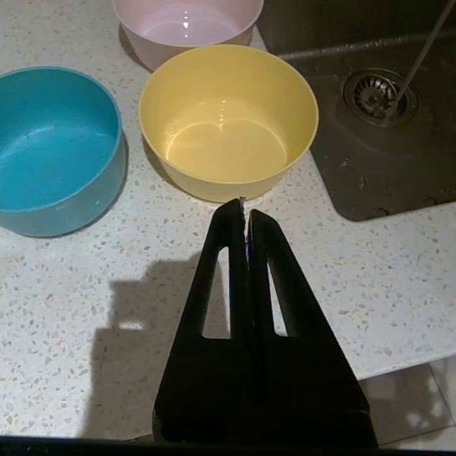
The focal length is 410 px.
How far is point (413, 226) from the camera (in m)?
0.30
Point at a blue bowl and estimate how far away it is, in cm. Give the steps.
Position in the image: (33, 160)
Endpoints: (20, 69), (42, 236)
Size in pixels = sqrt((42 - 20)^2 + (236 - 69)^2) = 168 px
True size ≈ 12.0 cm
Distance from the camera = focal length * true size / size in pixels = 410 * 12.0 / 168 = 29.3 cm
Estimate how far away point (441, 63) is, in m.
0.38
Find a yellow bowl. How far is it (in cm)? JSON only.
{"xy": [227, 105], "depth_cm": 33.9}
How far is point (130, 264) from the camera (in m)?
0.29
